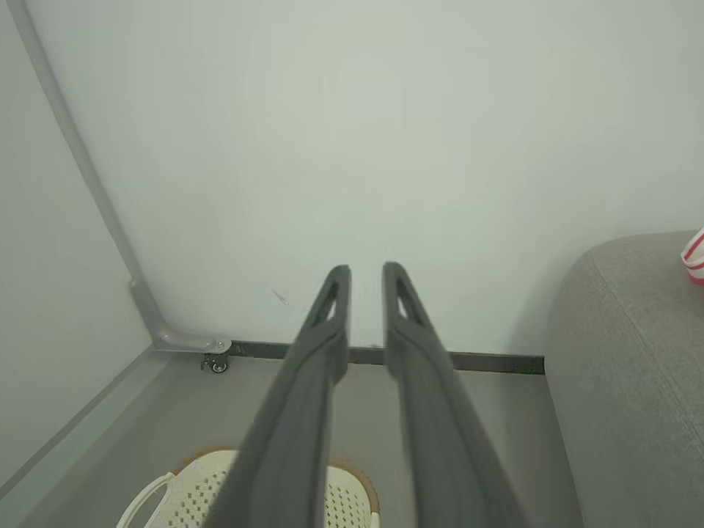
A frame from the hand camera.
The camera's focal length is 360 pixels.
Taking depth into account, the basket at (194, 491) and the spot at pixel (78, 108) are 69 cm apart.
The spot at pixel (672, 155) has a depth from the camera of 47 cm.
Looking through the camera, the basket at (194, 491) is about 50 cm away.
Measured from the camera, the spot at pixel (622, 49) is 43 cm away.
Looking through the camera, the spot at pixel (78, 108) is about 65 cm away.
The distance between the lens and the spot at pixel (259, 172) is 64 cm.
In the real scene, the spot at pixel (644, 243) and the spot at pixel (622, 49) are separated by 24 cm, point to point.
